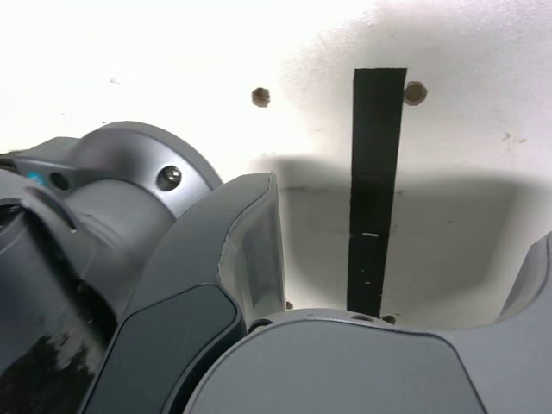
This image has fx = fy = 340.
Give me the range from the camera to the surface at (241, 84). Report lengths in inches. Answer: 5.9 in.
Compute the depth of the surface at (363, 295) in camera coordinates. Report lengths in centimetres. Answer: 19.8 cm.
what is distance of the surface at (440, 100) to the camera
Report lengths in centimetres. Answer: 13.1 cm.
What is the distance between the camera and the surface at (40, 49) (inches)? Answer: 6.6 in.
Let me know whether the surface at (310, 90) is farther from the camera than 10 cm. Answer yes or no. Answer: Yes.
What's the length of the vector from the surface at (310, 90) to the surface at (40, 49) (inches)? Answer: 5.5 in.
